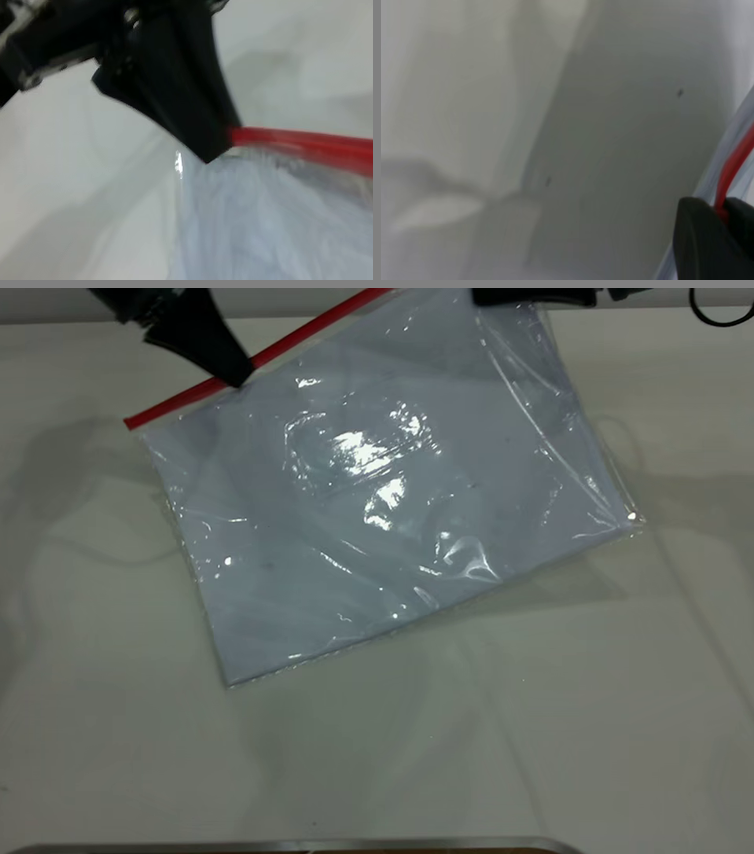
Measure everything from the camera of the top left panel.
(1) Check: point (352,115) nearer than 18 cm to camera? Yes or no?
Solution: no
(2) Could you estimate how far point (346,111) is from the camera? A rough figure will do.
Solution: Estimated at 41 cm.
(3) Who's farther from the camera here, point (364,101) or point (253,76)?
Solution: Point (253,76) is further away.
